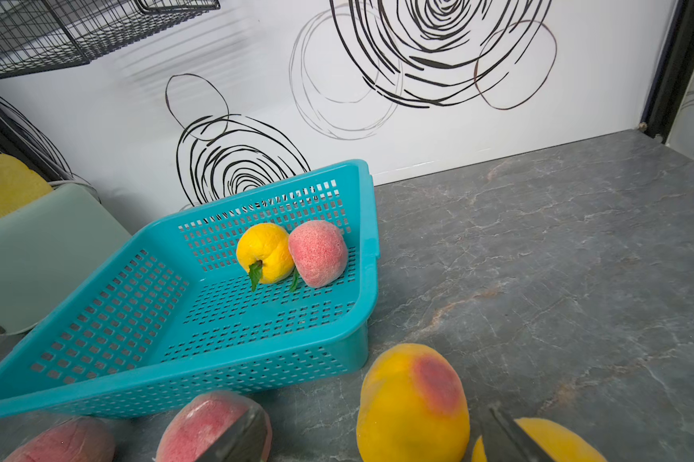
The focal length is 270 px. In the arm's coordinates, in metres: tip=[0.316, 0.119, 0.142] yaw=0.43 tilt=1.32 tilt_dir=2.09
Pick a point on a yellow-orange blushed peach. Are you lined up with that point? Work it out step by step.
Yellow-orange blushed peach: pixel (414, 410)
Spot straight below the gripper: (423, 451)
Gap right in the picture ≈ -0.001 m
Gap up in the picture ≈ 0.016 m
Picture right, in the arm's axes = (cos(yaw), sin(yaw)) = (cos(0.43), sin(0.43)) = (0.909, 0.417)
Picture up, in the arm's axes = (-sin(yaw), cos(yaw)) = (-0.417, 0.909)
Move = gap right × picture right + gap up × picture up = -0.001 × (0.909, 0.417) + 0.016 × (-0.417, 0.909) = (-0.008, 0.014) m
Target = tip + move = (0.316, 0.119) + (-0.008, 0.014) = (0.308, 0.133) m
Distance to move = √((-0.008)² + 0.014²) = 0.016 m
Lined up (within 0.02 m)? 0.016 < 0.02, so yes
